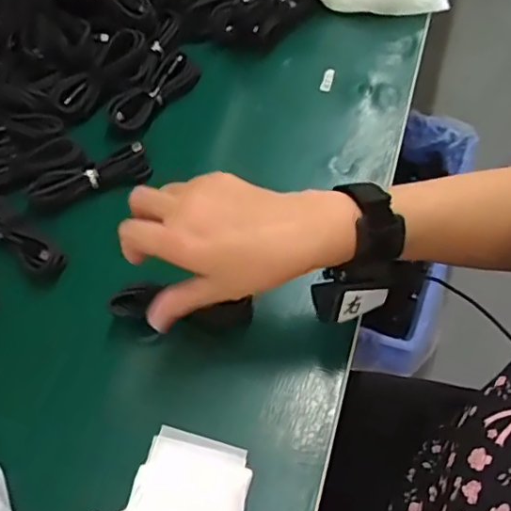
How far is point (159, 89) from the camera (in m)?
0.537
